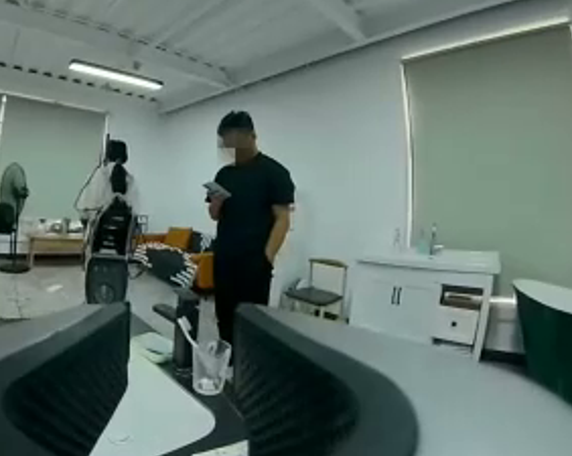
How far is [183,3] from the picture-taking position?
201.1 centimetres

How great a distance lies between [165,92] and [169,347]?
14.639 ft

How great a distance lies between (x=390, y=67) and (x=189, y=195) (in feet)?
10.015

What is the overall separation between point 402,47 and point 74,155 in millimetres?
4438

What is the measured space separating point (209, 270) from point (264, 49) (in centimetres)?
248.2

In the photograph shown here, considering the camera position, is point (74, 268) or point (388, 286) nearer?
point (388, 286)

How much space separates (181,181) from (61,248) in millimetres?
2010

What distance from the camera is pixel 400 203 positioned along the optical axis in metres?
2.742

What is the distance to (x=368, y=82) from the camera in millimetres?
2789

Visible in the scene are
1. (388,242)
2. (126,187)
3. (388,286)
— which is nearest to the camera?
(126,187)

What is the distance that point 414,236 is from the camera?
8.941 ft

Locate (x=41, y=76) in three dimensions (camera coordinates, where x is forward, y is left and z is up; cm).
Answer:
(303.4, 335.2, 207.3)

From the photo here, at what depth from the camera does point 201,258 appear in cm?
330.9

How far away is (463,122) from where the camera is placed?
2.422 m

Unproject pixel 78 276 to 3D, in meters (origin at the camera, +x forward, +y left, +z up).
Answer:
(3.115, 2.356, -0.689)

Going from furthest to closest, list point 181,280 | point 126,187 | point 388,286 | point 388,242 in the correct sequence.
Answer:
point 181,280 → point 388,242 → point 388,286 → point 126,187

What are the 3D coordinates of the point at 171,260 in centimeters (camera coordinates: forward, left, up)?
(354.2, 132.5, -42.4)

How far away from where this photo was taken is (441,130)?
2525 millimetres

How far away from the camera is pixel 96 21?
2047 mm

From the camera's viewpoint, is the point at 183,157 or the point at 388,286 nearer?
the point at 388,286

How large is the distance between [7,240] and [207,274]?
2.858 meters

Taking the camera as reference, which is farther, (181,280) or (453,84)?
(181,280)

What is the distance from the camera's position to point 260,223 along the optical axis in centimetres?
163.5
